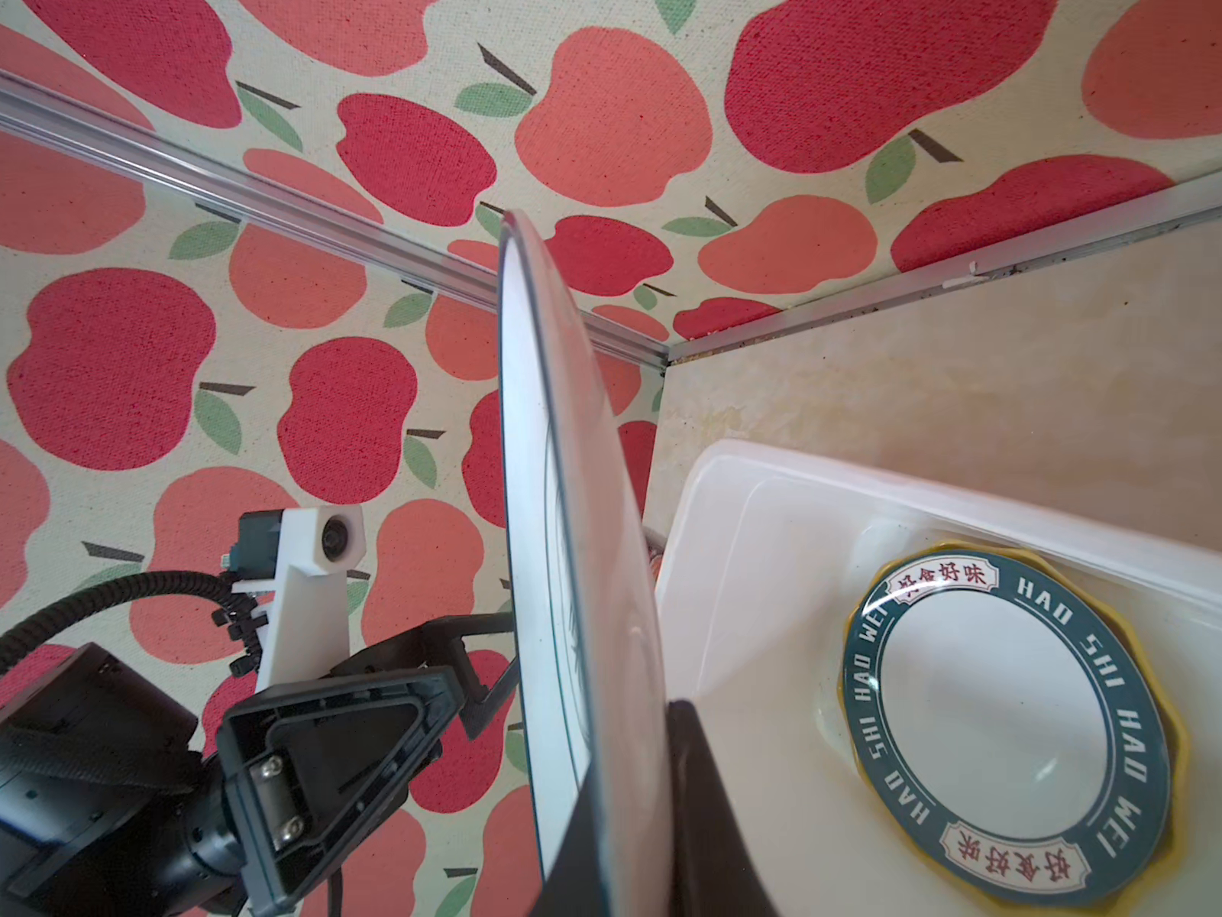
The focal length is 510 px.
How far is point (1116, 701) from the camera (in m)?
0.27
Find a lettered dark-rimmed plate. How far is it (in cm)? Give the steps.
Position in the image: (999, 701)
Endpoints: (893, 816), (1119, 640)
Apparent span = sqrt((1119 - 893)^2 + (816 - 640)^2) = 286 px
True span: about 17.0 cm
Distance = focal length * true span / apparent span = 510 * 17.0 / 286 = 30.3 cm
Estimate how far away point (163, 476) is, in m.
0.52
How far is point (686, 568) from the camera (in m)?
0.36
